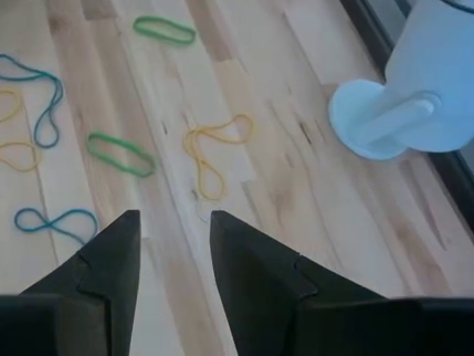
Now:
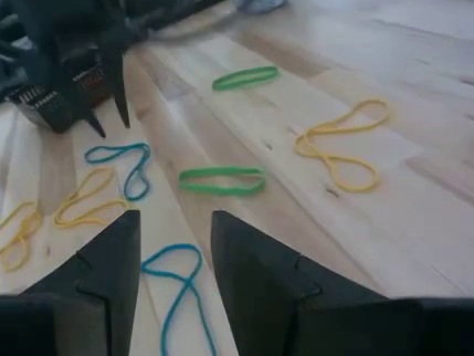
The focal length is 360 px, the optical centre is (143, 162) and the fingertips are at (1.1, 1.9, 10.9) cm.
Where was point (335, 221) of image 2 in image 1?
[189, 220]
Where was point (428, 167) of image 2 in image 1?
[252, 191]
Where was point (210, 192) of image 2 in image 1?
[111, 164]
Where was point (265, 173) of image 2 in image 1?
[157, 158]
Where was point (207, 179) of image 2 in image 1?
[111, 147]
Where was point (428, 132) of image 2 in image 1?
[263, 162]
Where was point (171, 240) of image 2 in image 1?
[75, 203]
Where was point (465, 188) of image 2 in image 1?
[261, 214]
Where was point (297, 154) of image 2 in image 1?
[183, 148]
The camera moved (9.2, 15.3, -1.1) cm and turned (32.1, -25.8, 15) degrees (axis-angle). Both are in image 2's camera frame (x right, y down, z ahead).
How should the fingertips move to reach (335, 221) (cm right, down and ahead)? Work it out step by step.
Same point in image 1: (189, 220)
Lens distortion: small
With the camera's turn undone = (189, 220) rotated by (-32.1, 25.8, -15) degrees = (496, 474)
Disparity in y = 474 - 221 = 253 px
Pixels from centre = 474 - 162 = 312 px
Depth = (focal length * move down - pixels from centre * move ahead) / disparity = (360 * 15.3 - 312 * (-1.1)) / 253 = (5508 - (-343.2)) / 253 = 5851.2 / 253 = 23.1 cm
Right of the camera = (x - centre x) * depth / focal length = (335 - 143) * 23.1 / 360 = 12.3 cm
Down from the camera = (y - centre y) * depth / focal length = (221 - 162) * 23.1 / 360 = 3.8 cm
From the fingertips = (right, down, depth) - fingertips = (12.3, 3.8, 23.1) - (1.1, 1.9, 10.9) = (11.2, 1.9, 12.2) cm
Is that point where the fingertips would close? no
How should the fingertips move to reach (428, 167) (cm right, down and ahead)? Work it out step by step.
Same point in image 1: (252, 191)
Lens distortion: small
With the camera's turn undone = (252, 191) rotated by (-32.1, 25.8, -15) degrees = (589, 405)
Disparity in y = 405 - 167 = 238 px
Pixels from centre = 405 - 162 = 243 px
Depth = (focal length * move down - pixels from centre * move ahead) / disparity = (360 * 15.3 - 243 * (-1.1)) / 238 = (5508 - (-267.3)) / 238 = 5775.3 / 238 = 24.3 cm
Right of the camera ~ 19.5 cm
Down from the camera ~ 0.4 cm
From the fingertips = (right, down, depth) - fingertips = (19.5, 0.4, 24.3) - (1.1, 1.9, 10.9) = (18.4, -1.5, 13.4) cm
Is that point where the fingertips would close? no
